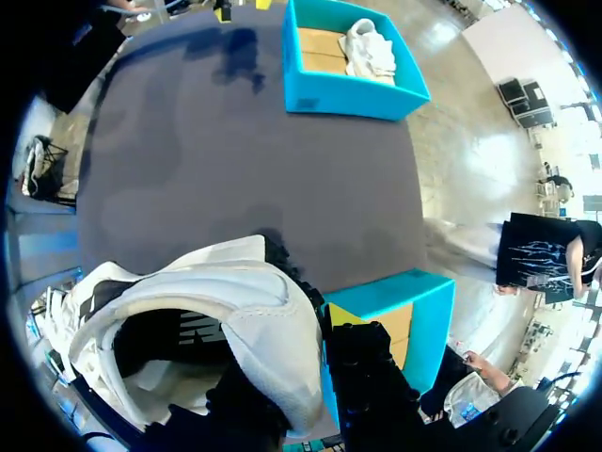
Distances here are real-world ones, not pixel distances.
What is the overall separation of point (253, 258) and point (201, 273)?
3.4cm

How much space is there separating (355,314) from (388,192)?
0.293 meters

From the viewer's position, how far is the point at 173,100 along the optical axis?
0.304 metres

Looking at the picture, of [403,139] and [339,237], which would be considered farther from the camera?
[403,139]

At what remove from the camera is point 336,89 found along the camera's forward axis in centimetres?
30.1

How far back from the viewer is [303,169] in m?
0.394

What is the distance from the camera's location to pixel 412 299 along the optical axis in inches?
12.27

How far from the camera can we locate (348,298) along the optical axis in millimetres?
369

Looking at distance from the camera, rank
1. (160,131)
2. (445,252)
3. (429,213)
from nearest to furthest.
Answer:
(160,131)
(445,252)
(429,213)

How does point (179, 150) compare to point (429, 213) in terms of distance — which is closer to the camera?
point (179, 150)

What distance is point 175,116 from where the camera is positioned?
311mm

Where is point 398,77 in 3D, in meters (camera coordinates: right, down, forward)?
(0.221, -0.405, 0.369)

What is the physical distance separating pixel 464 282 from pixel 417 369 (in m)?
1.849

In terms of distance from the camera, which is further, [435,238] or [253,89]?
[435,238]

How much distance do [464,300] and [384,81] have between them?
2.398 metres

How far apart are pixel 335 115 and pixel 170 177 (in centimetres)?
39.2

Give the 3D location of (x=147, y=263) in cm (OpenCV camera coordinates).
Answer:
(-36.4, 6.9, 31.3)

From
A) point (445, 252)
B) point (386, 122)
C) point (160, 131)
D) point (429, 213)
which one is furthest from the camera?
point (429, 213)

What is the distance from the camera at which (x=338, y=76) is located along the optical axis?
259 mm

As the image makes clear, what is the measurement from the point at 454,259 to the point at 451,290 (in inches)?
29.89

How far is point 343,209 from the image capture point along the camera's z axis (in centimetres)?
42.0

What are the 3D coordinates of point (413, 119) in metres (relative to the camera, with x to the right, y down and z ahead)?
(0.885, -1.004, 1.403)

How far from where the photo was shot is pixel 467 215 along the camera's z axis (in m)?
1.636
